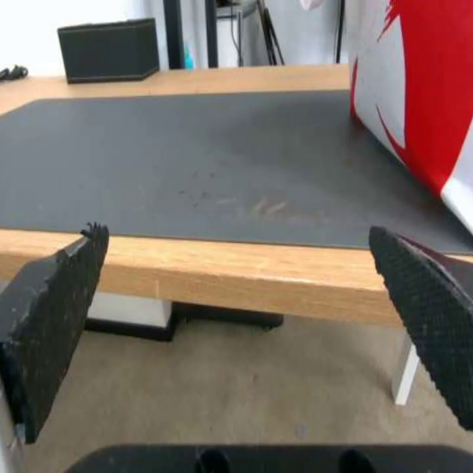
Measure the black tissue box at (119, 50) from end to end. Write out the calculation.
Real size ~ 22.5 cm
Endpoints: (62, 56), (157, 47)
Size in the image = sqrt((157 - 62)**2 + (56 - 47)**2) = 95 px
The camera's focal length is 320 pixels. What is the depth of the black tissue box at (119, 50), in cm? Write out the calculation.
Distance from the camera = focal length * real size / size in the image = 320 * 22.5 / 95 = 75.8 cm
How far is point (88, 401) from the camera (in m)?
1.132
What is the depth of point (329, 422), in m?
1.026
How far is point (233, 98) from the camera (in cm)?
55.1
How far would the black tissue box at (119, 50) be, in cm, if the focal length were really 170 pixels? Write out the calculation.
Distance from the camera = focal length * real size / size in the image = 170 * 22.5 / 95 = 40.3 cm
